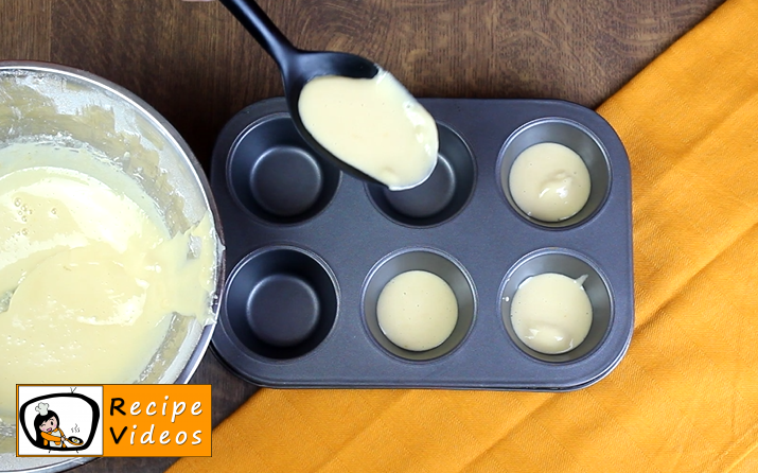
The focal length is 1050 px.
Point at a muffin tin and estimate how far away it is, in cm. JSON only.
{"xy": [427, 226], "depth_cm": 63.7}
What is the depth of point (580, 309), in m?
0.655
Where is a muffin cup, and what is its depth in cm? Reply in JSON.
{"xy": [281, 302], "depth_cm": 66.4}
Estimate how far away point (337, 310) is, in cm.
62.9
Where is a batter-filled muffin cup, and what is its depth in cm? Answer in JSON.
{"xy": [553, 173], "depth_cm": 66.6}
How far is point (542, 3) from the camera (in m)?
0.689
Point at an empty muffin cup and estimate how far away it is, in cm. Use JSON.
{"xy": [279, 173], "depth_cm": 67.2}
